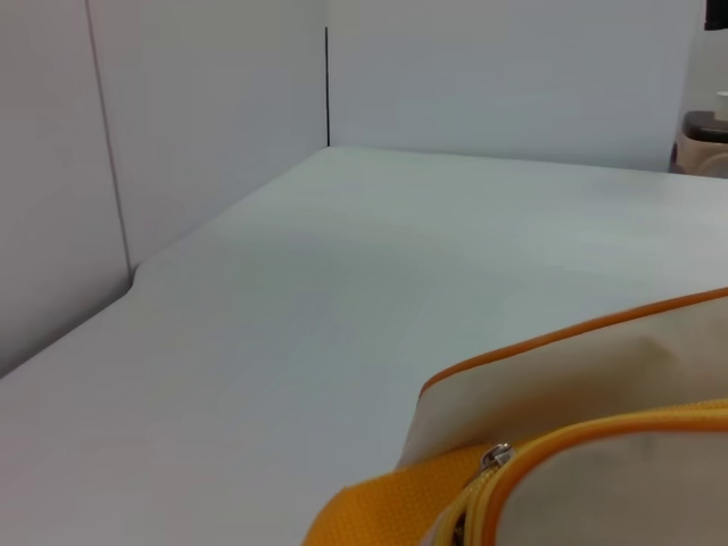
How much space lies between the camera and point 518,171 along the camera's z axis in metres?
0.777

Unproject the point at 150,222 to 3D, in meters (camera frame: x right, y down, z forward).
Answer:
(-0.167, -0.044, 0.567)

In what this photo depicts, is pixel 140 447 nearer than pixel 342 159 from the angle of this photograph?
Yes

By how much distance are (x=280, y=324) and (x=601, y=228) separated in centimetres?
31.5

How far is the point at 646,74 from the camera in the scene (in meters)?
0.744

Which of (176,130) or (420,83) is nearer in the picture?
(176,130)

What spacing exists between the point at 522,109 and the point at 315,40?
257mm

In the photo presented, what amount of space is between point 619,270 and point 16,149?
0.430m

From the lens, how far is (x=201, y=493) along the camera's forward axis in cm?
32.5

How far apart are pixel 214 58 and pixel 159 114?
0.097m

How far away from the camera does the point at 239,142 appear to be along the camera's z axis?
27.14 inches

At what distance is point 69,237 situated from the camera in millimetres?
481

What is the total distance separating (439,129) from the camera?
844 millimetres

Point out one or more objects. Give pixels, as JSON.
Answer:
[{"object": "zipper", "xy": [603, 430]}, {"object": "bag", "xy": [592, 369]}, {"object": "handle", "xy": [387, 513]}]

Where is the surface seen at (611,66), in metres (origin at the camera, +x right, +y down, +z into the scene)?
(0.274, -0.226, 0.753)

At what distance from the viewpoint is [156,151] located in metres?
0.563

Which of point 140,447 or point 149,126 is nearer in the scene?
point 140,447

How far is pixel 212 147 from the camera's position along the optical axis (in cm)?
64.2
